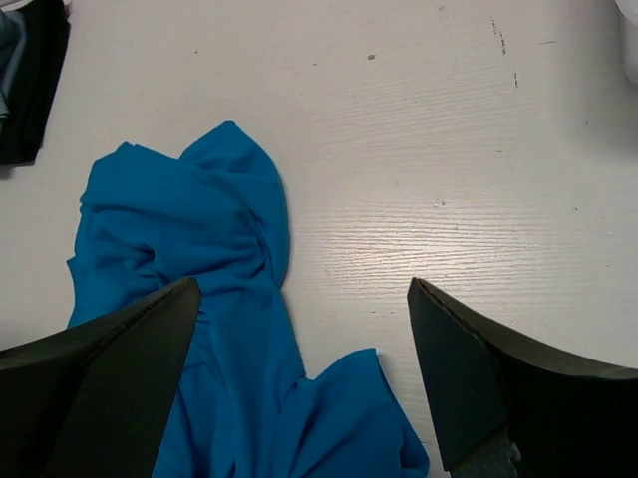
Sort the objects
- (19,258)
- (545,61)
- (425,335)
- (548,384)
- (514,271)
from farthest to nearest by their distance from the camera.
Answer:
(19,258) → (545,61) → (514,271) → (425,335) → (548,384)

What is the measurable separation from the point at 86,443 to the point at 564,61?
14.72 inches

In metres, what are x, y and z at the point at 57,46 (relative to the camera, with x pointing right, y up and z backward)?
(-0.352, 0.267, -0.519)

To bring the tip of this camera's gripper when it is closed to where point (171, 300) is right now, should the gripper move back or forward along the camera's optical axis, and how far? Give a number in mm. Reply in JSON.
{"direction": "back", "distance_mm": 26}

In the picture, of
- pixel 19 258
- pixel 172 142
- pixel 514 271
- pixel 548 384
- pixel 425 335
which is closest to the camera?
pixel 548 384

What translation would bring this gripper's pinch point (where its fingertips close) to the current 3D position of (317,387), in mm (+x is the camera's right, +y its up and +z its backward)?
(5, -87, -134)

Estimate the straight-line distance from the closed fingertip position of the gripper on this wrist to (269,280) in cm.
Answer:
18.0

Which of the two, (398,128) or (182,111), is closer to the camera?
(398,128)

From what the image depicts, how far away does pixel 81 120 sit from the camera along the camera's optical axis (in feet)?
1.578

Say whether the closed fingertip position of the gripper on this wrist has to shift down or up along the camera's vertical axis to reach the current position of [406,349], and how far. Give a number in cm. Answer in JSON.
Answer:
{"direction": "down", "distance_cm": 6.1}

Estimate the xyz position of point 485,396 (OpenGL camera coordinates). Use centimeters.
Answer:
(3.6, -3.3, -8.3)

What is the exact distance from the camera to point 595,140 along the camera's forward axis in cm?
28.0

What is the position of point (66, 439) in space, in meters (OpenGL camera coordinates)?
(-0.048, -0.037, -0.073)

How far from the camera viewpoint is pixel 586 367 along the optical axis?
0.068 metres

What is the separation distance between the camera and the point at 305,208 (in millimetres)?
347

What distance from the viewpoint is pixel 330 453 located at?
0.282 m

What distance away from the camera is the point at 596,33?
297 mm

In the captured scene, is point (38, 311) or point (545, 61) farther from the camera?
point (38, 311)

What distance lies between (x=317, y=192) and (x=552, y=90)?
202 mm

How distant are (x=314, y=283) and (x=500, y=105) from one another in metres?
0.208

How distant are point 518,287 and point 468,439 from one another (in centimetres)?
21.2

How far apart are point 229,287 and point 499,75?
0.279m

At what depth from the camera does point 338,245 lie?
329mm

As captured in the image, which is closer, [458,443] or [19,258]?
[458,443]

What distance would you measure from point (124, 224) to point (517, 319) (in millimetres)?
309

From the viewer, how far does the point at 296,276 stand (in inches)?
13.19

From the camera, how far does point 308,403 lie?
281 millimetres
